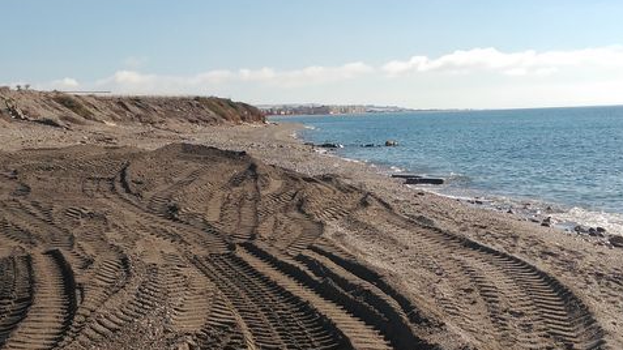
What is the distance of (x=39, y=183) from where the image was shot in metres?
14.8

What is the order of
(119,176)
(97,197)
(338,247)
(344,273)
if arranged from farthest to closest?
(119,176), (97,197), (338,247), (344,273)

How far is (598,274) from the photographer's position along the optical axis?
983cm

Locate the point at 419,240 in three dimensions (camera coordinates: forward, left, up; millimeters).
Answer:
(11430, -1684, -1041)

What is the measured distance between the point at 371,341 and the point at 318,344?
0.45 meters

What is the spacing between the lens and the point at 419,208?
1548 centimetres

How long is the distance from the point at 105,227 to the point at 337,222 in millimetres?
3965

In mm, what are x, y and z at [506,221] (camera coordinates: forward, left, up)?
(14767, -3887, -946)

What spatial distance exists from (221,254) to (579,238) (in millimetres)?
7438

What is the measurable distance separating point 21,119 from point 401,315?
3222 cm

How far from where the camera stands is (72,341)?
221 inches

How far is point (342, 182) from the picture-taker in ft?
60.5

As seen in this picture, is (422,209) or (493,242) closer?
(493,242)

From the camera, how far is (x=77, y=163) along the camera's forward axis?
17988 mm

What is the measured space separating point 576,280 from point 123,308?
577 cm

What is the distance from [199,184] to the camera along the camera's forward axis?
15.9 meters

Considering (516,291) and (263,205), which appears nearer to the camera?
(516,291)

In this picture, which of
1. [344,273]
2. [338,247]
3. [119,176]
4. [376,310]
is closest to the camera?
[376,310]

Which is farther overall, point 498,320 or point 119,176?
point 119,176

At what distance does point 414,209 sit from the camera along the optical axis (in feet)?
49.6

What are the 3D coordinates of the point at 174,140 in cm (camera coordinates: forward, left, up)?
(3452, 653, 161)

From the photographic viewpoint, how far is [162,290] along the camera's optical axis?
7464mm

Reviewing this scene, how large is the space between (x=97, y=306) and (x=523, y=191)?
19296mm
